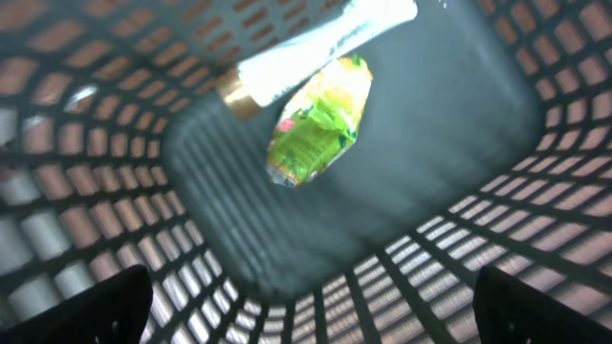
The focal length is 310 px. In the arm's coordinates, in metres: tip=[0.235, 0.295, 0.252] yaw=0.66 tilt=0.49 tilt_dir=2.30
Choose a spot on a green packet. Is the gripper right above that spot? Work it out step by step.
Green packet: pixel (317, 125)
Spot straight below the gripper: (315, 213)
Error right in the image ≈ 0.003 m
Error up in the image ≈ 0.080 m
Image right, in the arm's axes = (cos(yaw), sin(yaw)) = (cos(0.66), sin(0.66)) = (0.790, 0.613)
Image up, in the arm's axes = (-sin(yaw), cos(yaw)) = (-0.613, 0.790)
Move = error right × image right + error up × image up = 0.003 × (0.790, 0.613) + 0.080 × (-0.613, 0.790) = (-0.047, 0.065) m
New position = tip + move = (0.235, 0.295) + (-0.047, 0.065) = (0.188, 0.360) m
Distance to move = √((-0.047)² + 0.065²) = 0.080 m
Lined up (within 0.02 m)? 0.080 ≥ 0.02, so no
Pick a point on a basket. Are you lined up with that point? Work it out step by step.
Basket: pixel (338, 261)
Spot straight below the gripper: (315, 213)
Error right in the image ≈ 0.026 m
Error up in the image ≈ -0.050 m
Image right, in the arm's axes = (cos(yaw), sin(yaw)) = (cos(0.66), sin(0.66)) = (0.790, 0.613)
Image up, in the arm's axes = (-sin(yaw), cos(yaw)) = (-0.613, 0.790)
Move = error right × image right + error up × image up = 0.026 × (0.790, 0.613) + (-0.050) × (-0.613, 0.790) = (0.051, -0.024) m
New position = tip + move = (0.235, 0.295) + (0.051, -0.024) = (0.286, 0.271) m
Distance to move = √(0.051² + (-0.024)²) = 0.056 m
Lined up (within 0.02 m)? 0.056 ≥ 0.02, so no
